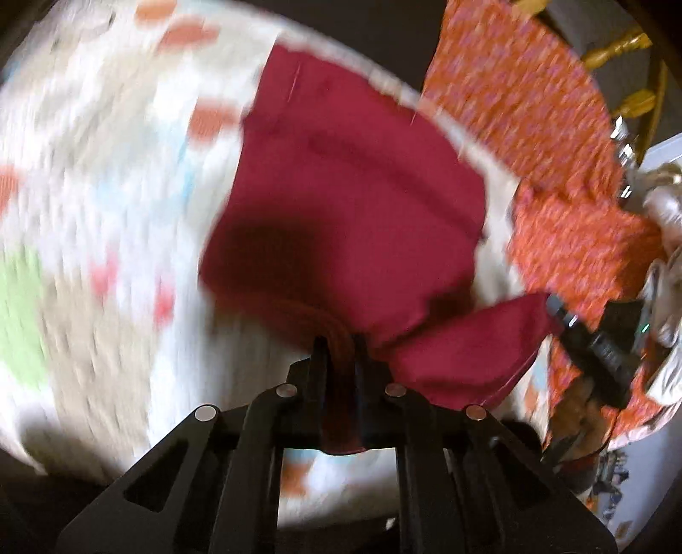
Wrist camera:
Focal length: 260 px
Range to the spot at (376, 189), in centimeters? around 25.6cm
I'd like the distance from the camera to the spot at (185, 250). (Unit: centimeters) around 17.8cm
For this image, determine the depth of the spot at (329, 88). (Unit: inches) around 9.7in
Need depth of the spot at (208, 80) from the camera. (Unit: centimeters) around 20.9cm
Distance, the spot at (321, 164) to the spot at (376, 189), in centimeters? around 6.3cm
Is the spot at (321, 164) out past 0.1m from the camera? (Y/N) Y
